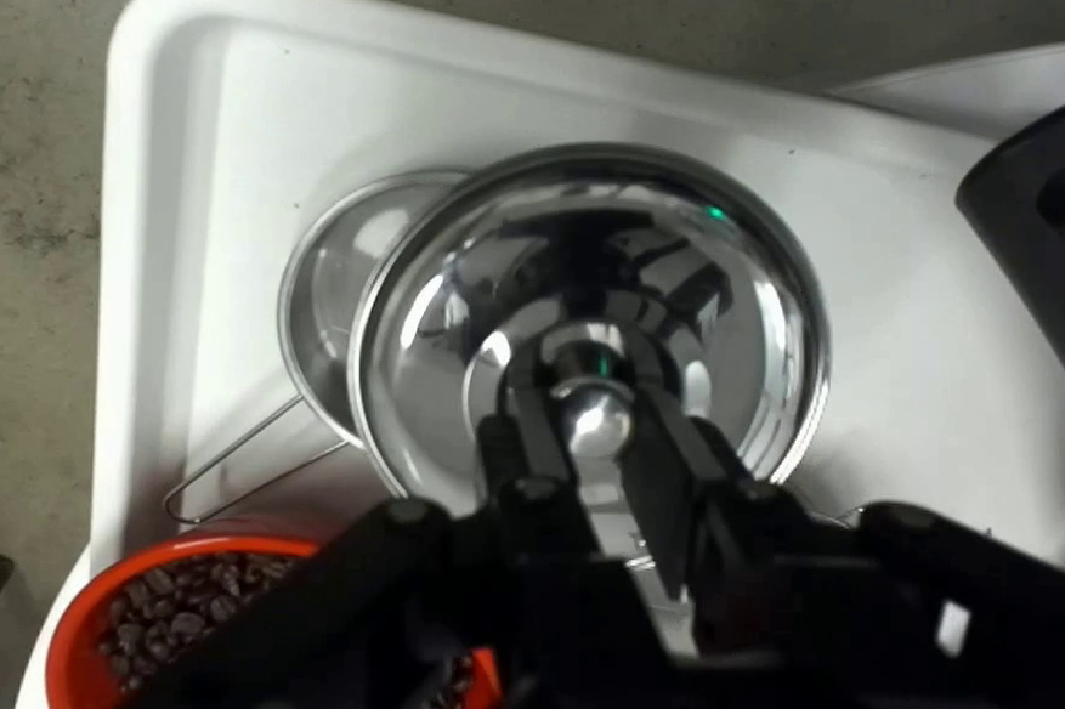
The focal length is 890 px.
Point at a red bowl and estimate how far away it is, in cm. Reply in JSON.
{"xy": [80, 685], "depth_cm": 31.6}
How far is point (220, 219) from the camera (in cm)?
27.5
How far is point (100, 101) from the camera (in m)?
1.025
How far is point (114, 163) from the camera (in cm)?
25.0
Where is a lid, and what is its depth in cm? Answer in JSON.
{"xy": [599, 236], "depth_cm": 17.4}
